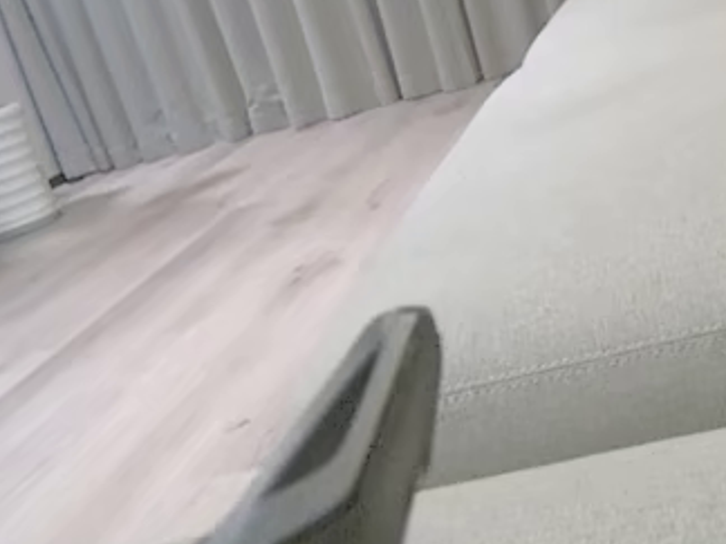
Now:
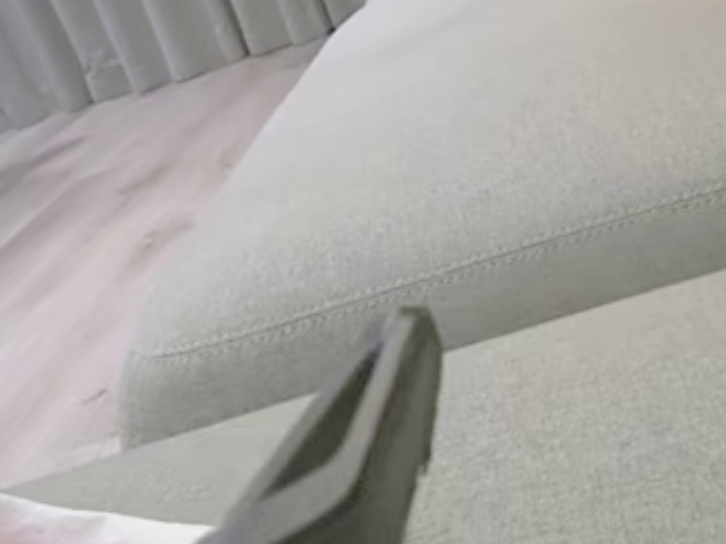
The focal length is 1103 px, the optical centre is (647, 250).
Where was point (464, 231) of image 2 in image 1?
[633, 315]
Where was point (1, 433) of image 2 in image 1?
[148, 453]
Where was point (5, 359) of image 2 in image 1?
[154, 380]
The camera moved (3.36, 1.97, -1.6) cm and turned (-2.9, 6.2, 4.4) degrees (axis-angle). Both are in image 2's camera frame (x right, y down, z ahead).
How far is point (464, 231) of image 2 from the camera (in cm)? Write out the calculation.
Same point in image 1: (633, 315)
Lens distortion: small
With the camera's turn undone = (633, 315) rotated by (2.9, -6.2, -4.4) degrees = (516, 265)
Disparity in x = 516 - 464 = 52 px
Pixels from centre = 516 - 647 = -131 px
Depth = (focal length * move right - pixels from centre * move ahead) / disparity = (1103 * 3.36 - (-131) * (-1.6)) / 52 = (3706.08 - 209.6) / 52 = 3496.48 / 52 = 67.2 cm
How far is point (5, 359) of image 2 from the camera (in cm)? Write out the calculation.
Same point in image 1: (154, 380)
Lens distortion: small
With the camera's turn undone = (154, 380) rotated by (2.9, -6.2, -4.4) degrees = (17, 373)
Disparity in y = 373 - 359 = 14 px
Pixels from centre = 373 - 250 = 123 px
Depth = (focal length * move down - pixels from centre * move ahead) / disparity = (1103 * 1.97 - 123 * (-1.6)) / 14 = (2172.91 - (-196.8)) / 14 = 2369.71 / 14 = 169.3 cm
